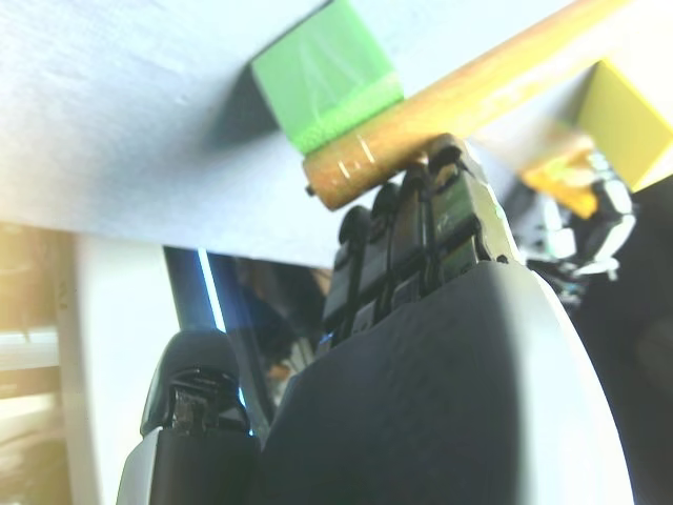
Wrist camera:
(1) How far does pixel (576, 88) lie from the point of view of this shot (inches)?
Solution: The camera is 14 in from pixel (576, 88).
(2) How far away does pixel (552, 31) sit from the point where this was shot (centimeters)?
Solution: Estimated at 15 cm.
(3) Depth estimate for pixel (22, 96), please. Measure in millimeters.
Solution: 156 mm or so.
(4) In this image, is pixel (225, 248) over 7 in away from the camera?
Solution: Yep.
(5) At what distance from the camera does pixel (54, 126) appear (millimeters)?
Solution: The depth is 175 mm.
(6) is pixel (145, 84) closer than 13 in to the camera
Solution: Yep.
